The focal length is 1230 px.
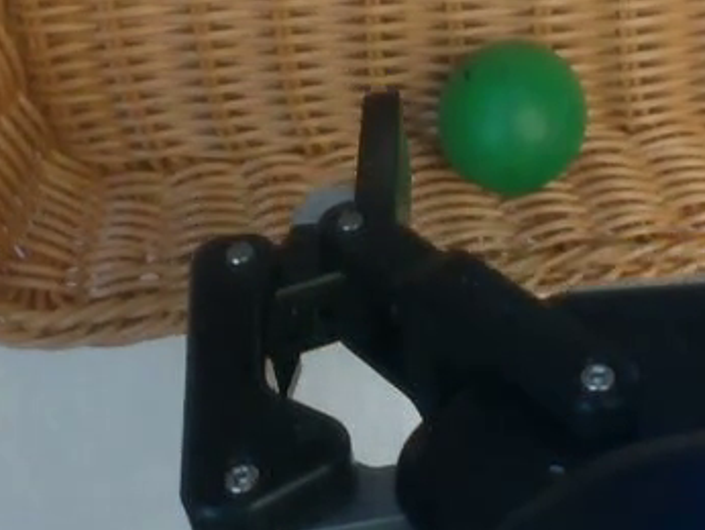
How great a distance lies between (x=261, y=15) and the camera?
1.222 ft

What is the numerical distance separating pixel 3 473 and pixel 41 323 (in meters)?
0.126

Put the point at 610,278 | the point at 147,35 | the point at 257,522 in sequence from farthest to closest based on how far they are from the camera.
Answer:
the point at 147,35 → the point at 610,278 → the point at 257,522

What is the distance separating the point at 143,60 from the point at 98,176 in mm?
39

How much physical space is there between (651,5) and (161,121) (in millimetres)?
153

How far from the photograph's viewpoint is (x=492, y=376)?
0.145 m

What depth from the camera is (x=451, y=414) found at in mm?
145

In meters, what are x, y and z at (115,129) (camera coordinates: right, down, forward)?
(-0.071, -0.041, 0.385)

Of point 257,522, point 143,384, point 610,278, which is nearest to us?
point 257,522

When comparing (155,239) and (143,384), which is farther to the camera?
(143,384)

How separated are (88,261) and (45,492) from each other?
129mm

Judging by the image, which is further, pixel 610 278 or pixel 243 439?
pixel 610 278

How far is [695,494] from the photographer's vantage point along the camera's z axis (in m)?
0.114

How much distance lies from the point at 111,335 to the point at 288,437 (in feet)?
0.698

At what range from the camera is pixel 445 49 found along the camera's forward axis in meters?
0.378

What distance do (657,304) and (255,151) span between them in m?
0.246

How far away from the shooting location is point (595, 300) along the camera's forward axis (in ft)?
0.519

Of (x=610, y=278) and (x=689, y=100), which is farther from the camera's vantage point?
(x=689, y=100)

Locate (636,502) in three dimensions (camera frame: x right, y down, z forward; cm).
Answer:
(2.7, 2.2, 11.5)

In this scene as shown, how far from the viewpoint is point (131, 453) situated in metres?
0.452

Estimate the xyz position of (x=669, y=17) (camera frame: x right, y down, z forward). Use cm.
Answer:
(9.7, -7.6, 37.6)

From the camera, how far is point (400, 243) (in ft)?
0.570

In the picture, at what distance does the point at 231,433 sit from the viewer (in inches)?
5.93
